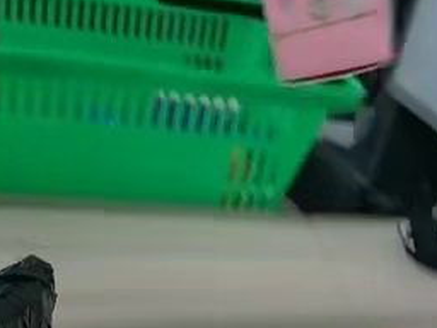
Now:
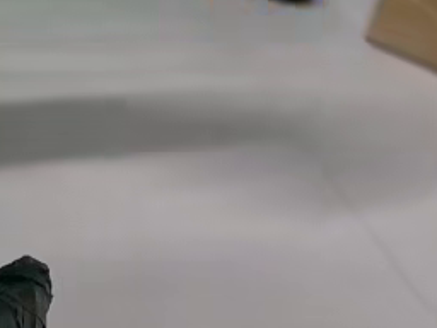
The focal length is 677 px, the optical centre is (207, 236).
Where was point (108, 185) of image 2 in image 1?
out of view
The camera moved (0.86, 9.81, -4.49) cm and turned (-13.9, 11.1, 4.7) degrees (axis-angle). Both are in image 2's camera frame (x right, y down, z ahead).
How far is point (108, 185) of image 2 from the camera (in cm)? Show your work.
In image 1: out of view, so can't triangulate
Depth by eye ≈ 36.8 cm
